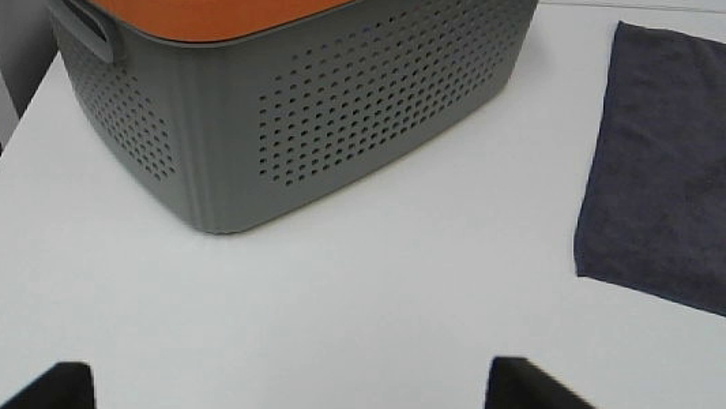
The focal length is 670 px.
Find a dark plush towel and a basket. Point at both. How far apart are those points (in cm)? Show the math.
Dark plush towel: pixel (651, 226), depth ~ 48.7 cm
Basket: pixel (249, 97), depth ~ 38.3 cm
Offset in the image plane ~ 29.2 cm
Depth offset = 48.7 - 38.3 = 10.4 cm
Distance = sqrt(offset in the image plane**2 + depth offset**2) = sqrt(29.2**2 + 10.4**2) = 31.0 cm
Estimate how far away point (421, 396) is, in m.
0.397
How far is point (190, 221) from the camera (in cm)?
47.2
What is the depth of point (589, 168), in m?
0.531
